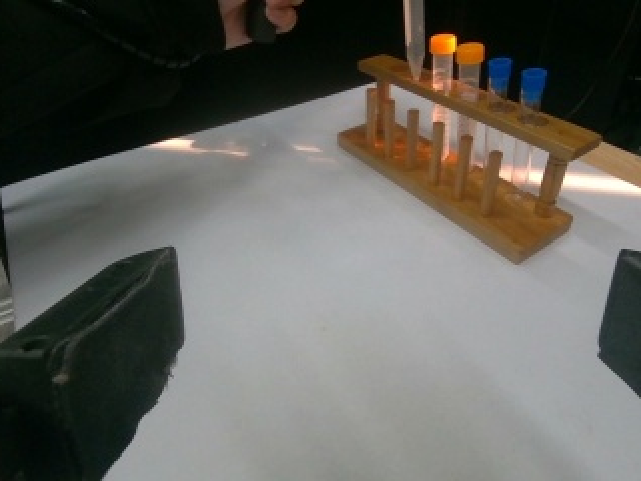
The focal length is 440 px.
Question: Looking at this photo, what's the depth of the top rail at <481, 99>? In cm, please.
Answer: 35.4 cm

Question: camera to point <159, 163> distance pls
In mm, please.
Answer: 473 mm

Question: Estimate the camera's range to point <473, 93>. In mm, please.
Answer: 351 mm

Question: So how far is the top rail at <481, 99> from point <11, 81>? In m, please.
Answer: 0.339 m

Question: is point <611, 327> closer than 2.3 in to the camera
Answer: no

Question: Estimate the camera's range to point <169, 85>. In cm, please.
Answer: 36.7 cm

